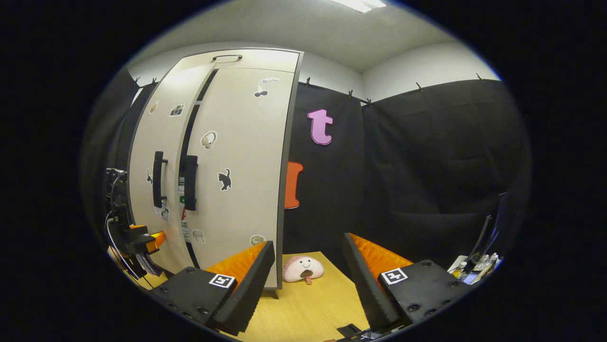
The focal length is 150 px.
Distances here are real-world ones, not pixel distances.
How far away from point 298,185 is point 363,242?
0.72 metres

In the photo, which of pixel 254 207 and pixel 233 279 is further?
pixel 254 207

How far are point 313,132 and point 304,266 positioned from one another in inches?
33.38

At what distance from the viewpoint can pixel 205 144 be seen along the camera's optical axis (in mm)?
279

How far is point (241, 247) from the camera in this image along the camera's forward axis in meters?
0.34

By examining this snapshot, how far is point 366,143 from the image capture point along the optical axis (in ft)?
3.02

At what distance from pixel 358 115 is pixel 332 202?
2.578ft

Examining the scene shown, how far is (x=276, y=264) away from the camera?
1.266 feet

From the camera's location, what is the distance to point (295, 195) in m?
0.81

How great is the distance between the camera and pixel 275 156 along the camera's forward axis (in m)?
0.38

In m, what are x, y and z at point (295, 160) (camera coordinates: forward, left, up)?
(0.824, 0.047, 0.142)

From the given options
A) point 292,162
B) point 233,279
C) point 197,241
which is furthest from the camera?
point 292,162

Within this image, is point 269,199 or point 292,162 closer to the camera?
point 269,199

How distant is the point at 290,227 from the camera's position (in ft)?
2.70

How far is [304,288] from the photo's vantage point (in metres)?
0.45

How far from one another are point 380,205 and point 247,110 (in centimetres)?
88.0

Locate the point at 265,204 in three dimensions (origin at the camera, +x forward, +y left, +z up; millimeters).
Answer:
(372, 103, -66)
